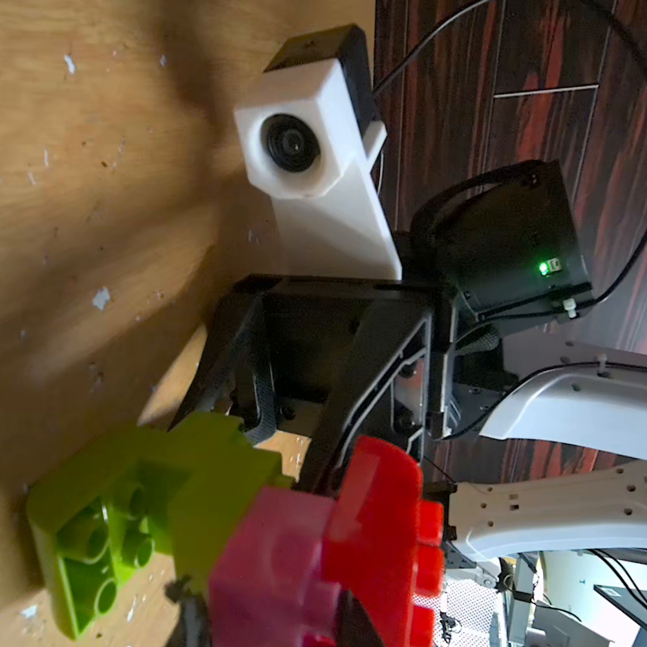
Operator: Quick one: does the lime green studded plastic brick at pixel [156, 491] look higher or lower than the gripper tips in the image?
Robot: higher
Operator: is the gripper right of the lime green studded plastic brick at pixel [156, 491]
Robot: yes
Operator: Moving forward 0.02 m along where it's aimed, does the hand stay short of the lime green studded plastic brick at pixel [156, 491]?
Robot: yes
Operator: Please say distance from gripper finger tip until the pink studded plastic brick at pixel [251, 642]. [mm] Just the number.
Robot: 14
